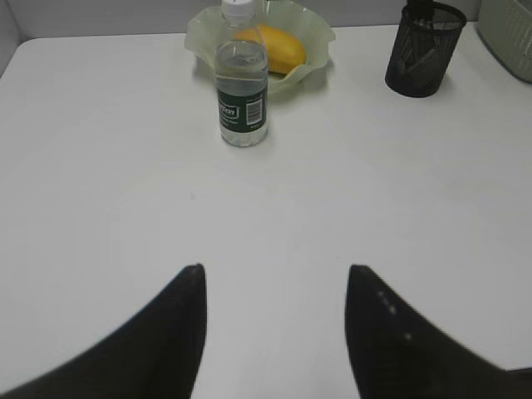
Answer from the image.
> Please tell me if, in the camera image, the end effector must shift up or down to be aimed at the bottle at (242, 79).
up
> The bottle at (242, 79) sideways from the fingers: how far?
left by 3.1 cm
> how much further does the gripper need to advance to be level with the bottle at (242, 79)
34.9 cm
